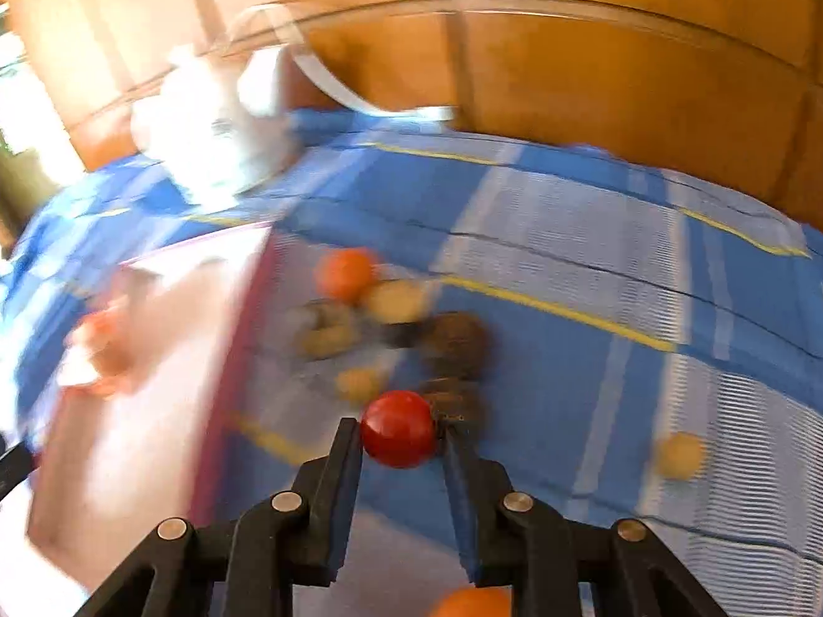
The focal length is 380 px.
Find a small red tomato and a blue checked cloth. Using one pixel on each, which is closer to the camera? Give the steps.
Small red tomato: at (396, 424), depth ≈ 11.0 cm
Blue checked cloth: at (649, 304), depth ≈ 21.7 cm
Comparison: 11.0 < 21.7
Closer: small red tomato
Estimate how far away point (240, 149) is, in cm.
34.4
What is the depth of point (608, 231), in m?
0.26
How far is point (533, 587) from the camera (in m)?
0.05
